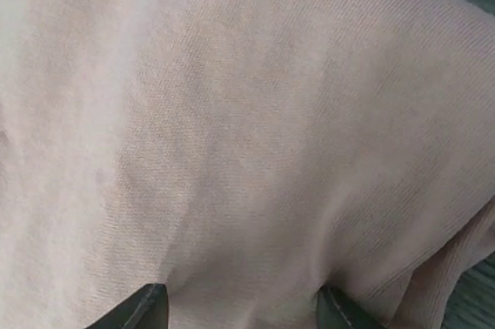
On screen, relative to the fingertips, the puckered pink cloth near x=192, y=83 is higher.
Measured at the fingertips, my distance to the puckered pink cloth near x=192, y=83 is 2.3 in.
